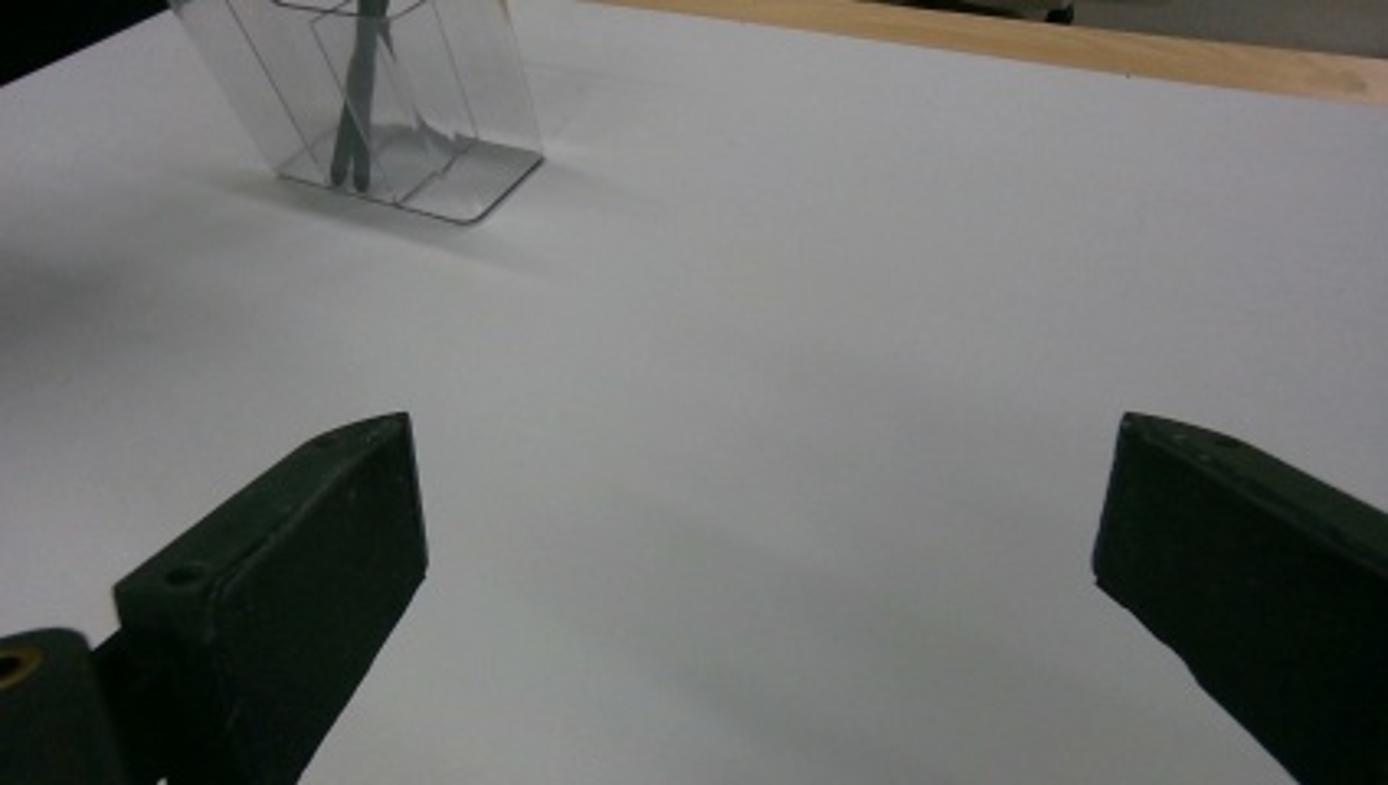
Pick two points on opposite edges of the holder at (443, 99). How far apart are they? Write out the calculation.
Physical size ≈ 13.2 cm
Edge pixels: (237, 112), (531, 112)
Size in the image = 531 - 237 = 294 px
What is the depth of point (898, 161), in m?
0.305
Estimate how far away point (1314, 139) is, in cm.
29.1
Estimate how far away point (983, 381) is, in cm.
22.4
